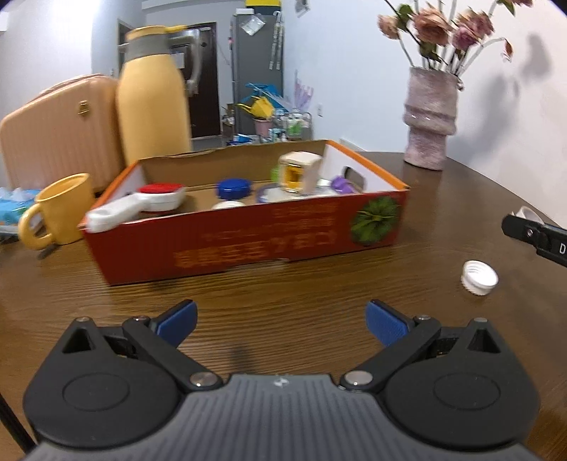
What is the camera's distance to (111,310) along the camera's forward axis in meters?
0.204

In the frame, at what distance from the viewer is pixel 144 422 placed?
1.54 inches

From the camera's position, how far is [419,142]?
0.533 m

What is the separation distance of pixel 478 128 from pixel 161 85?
0.787 meters

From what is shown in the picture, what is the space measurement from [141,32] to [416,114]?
1.947 feet

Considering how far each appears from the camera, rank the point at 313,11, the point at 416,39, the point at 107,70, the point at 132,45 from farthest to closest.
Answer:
the point at 107,70, the point at 313,11, the point at 416,39, the point at 132,45

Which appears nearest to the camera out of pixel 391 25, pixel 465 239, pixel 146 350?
pixel 146 350

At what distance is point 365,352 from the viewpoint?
17.7cm

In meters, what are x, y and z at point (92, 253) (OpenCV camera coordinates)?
(-0.179, 0.015, 0.202)

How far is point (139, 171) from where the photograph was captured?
0.369 metres

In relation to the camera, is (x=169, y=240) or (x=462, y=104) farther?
(x=462, y=104)

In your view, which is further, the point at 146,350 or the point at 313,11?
the point at 313,11

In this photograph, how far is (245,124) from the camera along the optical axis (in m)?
2.816

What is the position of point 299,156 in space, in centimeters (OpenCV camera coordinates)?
(1.9, -9.0, 28.8)

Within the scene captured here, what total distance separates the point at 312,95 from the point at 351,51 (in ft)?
2.300

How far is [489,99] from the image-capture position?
477 millimetres

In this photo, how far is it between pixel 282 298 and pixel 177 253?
10.2 centimetres

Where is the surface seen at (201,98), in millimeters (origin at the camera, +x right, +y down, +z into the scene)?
(-1400, -2376, 3964)

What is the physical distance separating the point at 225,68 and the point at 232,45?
1.675 m

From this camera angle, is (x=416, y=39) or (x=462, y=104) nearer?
(x=416, y=39)

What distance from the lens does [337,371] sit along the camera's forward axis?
0.540ft

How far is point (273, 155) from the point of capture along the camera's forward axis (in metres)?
0.427

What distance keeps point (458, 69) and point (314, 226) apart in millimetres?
535
